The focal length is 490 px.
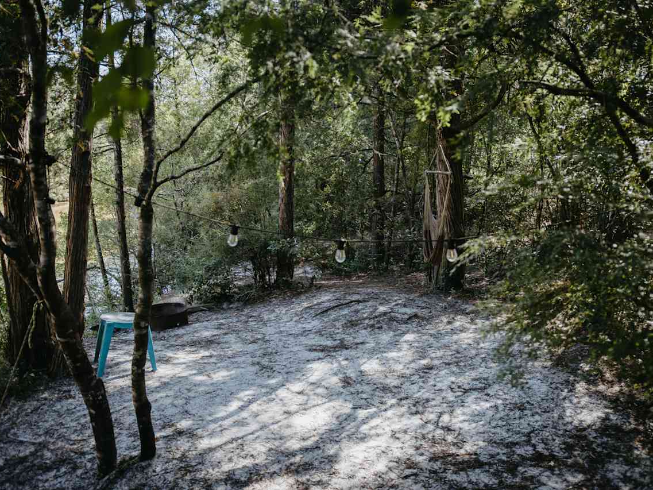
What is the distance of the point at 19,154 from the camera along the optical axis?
3.29 m

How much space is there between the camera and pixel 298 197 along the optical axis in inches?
353

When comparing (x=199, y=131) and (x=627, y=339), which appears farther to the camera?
(x=199, y=131)

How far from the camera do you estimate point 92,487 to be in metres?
2.34

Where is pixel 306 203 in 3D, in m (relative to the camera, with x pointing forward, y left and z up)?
(9.02, 0.36, 0.77)

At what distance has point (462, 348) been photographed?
406cm

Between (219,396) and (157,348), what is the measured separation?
168cm

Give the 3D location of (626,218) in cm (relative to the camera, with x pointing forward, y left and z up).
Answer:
(312, -194, 17)

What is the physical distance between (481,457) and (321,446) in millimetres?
840

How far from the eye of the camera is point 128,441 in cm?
277

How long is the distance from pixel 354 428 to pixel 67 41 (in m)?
2.62

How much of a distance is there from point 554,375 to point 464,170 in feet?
14.9

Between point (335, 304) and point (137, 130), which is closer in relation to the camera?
point (335, 304)

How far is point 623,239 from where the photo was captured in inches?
113

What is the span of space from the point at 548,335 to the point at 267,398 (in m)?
1.97

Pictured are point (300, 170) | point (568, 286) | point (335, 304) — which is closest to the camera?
point (568, 286)

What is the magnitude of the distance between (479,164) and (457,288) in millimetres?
2479

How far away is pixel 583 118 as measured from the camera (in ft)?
9.32

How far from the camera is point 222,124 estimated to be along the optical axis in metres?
10.3

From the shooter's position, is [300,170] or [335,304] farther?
[300,170]

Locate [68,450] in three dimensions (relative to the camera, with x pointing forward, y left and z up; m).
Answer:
(2.70, 1.42, -1.14)

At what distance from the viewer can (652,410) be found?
235 cm

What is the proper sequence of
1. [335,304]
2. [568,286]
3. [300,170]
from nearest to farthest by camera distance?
1. [568,286]
2. [335,304]
3. [300,170]
